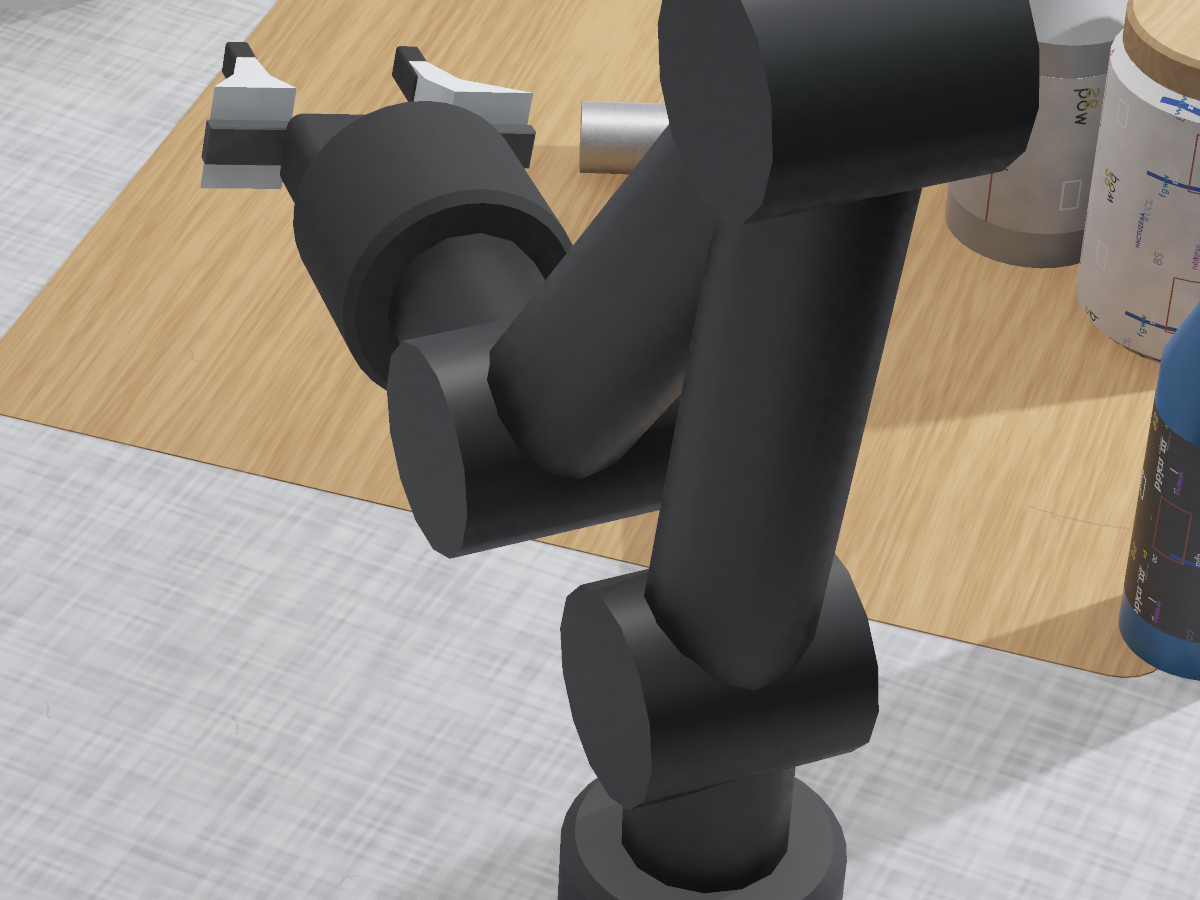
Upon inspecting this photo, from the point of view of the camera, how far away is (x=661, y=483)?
1016mm

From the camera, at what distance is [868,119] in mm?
807

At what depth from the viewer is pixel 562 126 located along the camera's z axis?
4.568 ft

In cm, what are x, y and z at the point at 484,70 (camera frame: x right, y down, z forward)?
(-4.5, -14.8, 142.3)

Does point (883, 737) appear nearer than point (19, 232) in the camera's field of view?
Yes

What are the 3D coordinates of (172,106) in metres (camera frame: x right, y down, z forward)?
(-0.164, -0.132, 1.393)

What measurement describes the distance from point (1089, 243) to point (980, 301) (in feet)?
0.158

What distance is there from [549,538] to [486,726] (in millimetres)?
95

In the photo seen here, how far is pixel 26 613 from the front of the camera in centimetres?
114.7

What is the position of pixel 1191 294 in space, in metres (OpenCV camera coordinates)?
(0.204, -0.054, 1.255)

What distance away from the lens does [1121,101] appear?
1.238 metres

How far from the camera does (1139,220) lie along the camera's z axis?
124.9cm

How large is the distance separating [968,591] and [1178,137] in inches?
6.90

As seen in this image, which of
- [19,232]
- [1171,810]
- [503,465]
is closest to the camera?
[503,465]

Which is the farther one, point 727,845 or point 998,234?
point 998,234

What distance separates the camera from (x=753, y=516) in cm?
91.1

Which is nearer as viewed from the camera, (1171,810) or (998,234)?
(1171,810)

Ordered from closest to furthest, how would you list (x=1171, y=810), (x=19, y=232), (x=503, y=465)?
(x=503, y=465)
(x=1171, y=810)
(x=19, y=232)

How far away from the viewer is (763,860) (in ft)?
3.308

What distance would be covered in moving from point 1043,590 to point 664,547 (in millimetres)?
267

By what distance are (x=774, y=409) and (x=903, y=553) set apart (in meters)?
0.314

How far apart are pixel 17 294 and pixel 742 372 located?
0.476 metres

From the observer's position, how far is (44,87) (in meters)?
1.401
